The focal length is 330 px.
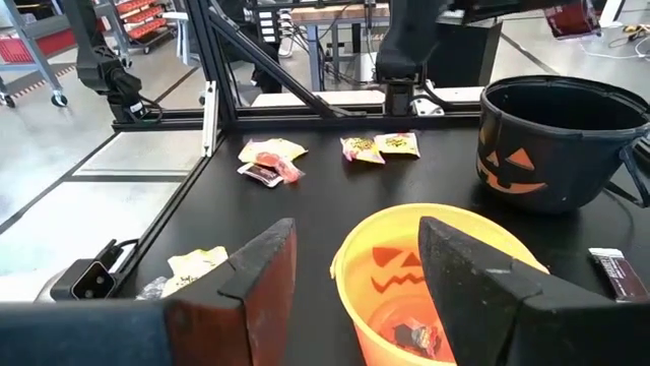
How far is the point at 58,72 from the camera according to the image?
3536 mm

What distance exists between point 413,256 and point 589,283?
19.4cm

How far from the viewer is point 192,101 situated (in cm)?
285.5

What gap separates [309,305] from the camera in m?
0.35

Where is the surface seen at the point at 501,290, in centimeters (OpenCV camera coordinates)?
(3.5, 2.1, 6.4)

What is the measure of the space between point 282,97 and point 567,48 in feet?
12.11

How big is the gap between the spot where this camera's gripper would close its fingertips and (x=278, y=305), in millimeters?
37

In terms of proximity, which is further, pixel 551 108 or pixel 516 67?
pixel 516 67

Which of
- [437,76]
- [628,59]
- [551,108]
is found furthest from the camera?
[628,59]

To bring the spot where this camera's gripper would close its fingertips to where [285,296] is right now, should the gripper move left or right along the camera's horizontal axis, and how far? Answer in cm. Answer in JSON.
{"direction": "left", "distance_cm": 2.0}

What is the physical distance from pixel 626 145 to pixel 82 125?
11.221 ft

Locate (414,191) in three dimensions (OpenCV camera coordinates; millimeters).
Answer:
(137, 15, 490)

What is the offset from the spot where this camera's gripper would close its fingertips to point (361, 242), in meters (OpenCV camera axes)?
(0.023, 0.034, 0.178)

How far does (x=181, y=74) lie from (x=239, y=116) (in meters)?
3.13

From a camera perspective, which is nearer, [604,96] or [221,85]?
[604,96]

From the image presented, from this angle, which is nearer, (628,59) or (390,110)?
(390,110)

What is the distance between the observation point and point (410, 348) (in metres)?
0.30

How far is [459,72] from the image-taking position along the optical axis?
7.856 ft

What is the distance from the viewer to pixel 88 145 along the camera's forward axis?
2473mm

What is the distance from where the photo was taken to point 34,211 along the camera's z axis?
1.88 m

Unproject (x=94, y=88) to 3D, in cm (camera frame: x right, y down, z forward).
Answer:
(-46.7, -19.0, 67.3)

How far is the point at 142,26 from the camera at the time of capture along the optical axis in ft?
13.06

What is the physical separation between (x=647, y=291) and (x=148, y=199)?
2.04m

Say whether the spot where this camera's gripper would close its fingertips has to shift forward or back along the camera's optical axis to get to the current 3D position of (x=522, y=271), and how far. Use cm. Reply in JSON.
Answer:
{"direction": "back", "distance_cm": 4.1}

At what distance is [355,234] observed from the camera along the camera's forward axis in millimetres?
276

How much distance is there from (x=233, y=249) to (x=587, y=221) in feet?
1.49

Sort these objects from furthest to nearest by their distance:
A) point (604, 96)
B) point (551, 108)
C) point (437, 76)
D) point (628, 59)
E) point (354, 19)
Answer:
1. point (628, 59)
2. point (437, 76)
3. point (354, 19)
4. point (551, 108)
5. point (604, 96)
